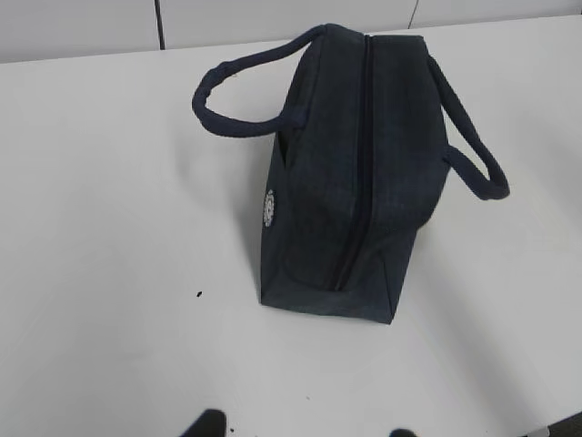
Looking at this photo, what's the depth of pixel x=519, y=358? 37.4 cm
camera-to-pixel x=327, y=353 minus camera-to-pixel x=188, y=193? -6.9 cm
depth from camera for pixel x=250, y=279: 39.3 cm
